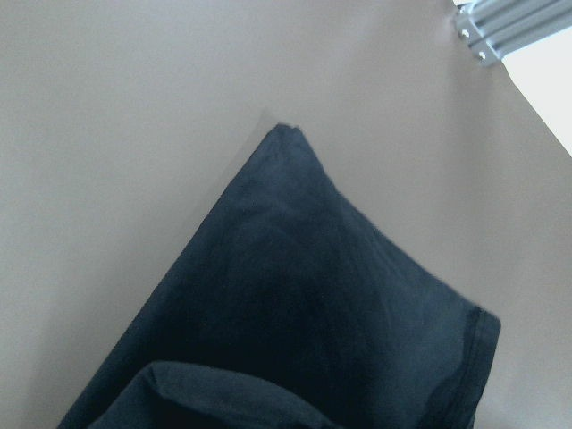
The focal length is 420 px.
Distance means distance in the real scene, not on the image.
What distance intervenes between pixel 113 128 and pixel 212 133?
7.1cm

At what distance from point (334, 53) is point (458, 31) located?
16.9cm

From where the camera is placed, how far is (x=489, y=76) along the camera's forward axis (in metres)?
0.473

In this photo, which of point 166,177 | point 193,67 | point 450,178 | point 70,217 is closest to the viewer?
point 70,217

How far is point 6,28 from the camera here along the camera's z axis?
0.859ft

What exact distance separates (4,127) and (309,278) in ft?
0.758

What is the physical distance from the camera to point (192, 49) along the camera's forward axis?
32.2cm

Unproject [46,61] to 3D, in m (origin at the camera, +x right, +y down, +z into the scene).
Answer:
(-0.157, -0.102, 0.272)

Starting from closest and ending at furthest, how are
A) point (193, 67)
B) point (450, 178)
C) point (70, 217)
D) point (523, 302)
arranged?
point (70, 217)
point (193, 67)
point (450, 178)
point (523, 302)

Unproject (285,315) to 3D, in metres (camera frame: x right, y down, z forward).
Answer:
(-0.001, 0.075, 0.314)

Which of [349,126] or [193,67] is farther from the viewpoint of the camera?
[349,126]

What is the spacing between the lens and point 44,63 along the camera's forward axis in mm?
271

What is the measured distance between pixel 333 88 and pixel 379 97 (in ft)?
0.168

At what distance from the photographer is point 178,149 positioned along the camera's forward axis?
0.308 metres

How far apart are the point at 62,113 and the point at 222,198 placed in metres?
0.120

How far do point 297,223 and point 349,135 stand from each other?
0.341 ft

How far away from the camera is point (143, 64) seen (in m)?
0.302

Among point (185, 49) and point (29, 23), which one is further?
point (185, 49)

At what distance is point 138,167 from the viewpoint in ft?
0.960

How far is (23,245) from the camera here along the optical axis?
0.252 meters

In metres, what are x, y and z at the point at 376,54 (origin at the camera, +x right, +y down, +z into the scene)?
(0.088, -0.158, 0.404)

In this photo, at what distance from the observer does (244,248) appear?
309 mm

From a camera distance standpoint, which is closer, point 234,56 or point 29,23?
point 29,23
